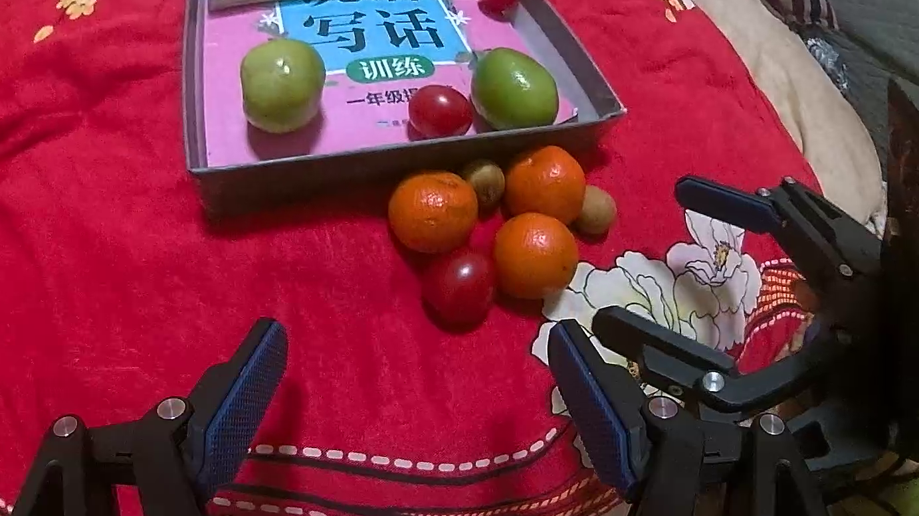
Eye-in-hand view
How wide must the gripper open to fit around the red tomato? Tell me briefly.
Around 31mm, I'd say.

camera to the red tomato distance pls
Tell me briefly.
Roughly 166mm.

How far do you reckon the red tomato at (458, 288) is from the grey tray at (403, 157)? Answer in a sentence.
That's roughly 59mm.

